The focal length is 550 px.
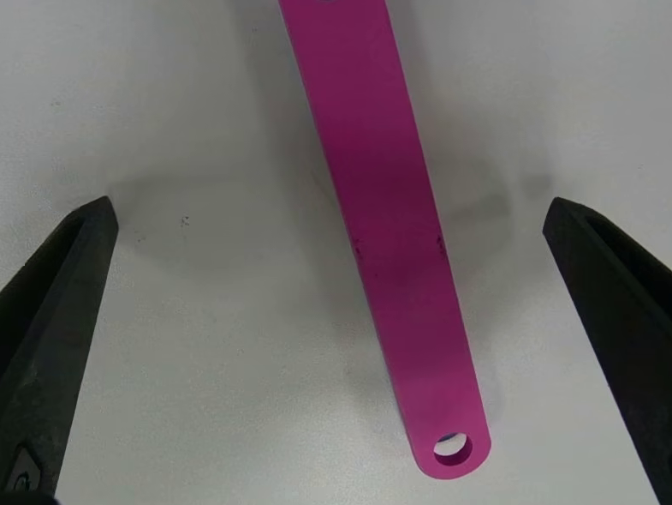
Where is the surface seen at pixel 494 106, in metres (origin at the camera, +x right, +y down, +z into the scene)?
(0.036, -0.033, 0.128)

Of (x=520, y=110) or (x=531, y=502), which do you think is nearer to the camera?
(x=520, y=110)

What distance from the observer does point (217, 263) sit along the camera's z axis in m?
0.13

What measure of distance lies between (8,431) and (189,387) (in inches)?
2.71

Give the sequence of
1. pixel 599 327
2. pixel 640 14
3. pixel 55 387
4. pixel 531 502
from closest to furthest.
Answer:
pixel 55 387 < pixel 599 327 < pixel 640 14 < pixel 531 502

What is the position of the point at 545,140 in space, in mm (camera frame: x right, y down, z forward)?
(48, -26, 132)

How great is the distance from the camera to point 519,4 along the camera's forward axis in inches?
4.80

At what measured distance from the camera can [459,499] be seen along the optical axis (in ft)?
0.52

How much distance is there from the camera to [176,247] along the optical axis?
127 mm

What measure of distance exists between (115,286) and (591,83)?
0.12 meters

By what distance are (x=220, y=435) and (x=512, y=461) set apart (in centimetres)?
8.1

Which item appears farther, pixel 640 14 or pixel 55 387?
pixel 640 14

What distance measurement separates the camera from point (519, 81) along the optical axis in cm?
12.7

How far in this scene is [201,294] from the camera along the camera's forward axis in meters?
0.13

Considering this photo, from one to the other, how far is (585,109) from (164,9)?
97 mm

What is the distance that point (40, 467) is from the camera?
8.0 centimetres

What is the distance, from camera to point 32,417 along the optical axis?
3.00 inches
